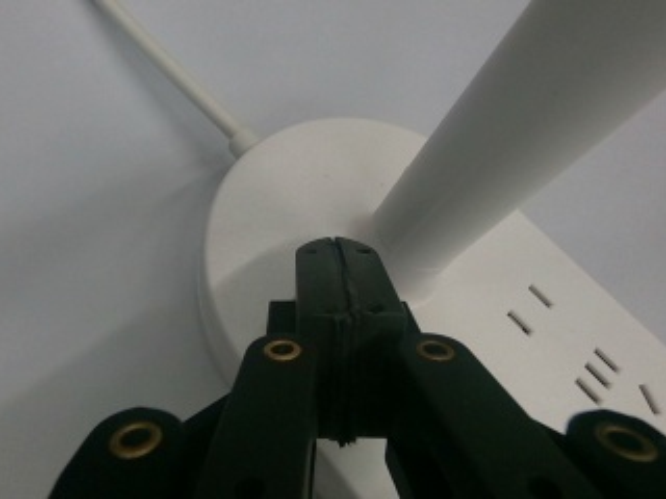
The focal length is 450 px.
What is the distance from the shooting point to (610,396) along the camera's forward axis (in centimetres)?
12.9

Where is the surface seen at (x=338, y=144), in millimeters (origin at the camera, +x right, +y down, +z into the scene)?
(1, -32, 139)

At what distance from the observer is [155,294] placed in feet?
0.434

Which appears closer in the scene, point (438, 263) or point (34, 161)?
point (438, 263)

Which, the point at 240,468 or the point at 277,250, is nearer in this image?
the point at 240,468

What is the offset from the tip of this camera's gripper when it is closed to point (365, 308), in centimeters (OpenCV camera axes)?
(0.6, 0.2, -3.7)

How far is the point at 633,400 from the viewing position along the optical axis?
0.429ft

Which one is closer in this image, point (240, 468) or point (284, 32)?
point (240, 468)

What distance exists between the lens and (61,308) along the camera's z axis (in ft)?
0.402

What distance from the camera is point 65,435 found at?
11.0 centimetres

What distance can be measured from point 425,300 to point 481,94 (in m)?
0.061

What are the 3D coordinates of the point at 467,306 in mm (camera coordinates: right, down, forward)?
(36, 16, 127)

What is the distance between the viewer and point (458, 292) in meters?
0.128

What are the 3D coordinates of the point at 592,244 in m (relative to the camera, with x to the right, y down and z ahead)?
(0.107, -0.002, 0.197)

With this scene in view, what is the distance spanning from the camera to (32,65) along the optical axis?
0.505 ft

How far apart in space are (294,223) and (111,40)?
11.7 centimetres

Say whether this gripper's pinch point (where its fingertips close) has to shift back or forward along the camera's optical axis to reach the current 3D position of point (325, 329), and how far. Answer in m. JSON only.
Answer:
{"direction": "back", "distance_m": 0.038}

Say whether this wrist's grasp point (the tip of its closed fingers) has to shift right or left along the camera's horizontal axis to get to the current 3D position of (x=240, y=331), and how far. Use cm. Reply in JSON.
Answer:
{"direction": "left", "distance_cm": 2.1}

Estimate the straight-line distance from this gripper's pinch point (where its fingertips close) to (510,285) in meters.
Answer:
0.055

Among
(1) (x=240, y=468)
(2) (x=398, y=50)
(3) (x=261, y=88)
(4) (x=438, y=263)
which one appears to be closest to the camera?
(1) (x=240, y=468)

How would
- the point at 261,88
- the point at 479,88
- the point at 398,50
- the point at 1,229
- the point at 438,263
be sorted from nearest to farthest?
the point at 479,88, the point at 438,263, the point at 1,229, the point at 261,88, the point at 398,50

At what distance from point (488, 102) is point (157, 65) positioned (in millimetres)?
134

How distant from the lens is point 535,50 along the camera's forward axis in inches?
2.56

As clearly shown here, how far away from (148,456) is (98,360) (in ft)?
0.265

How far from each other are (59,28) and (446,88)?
16.6cm

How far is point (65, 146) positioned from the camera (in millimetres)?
144
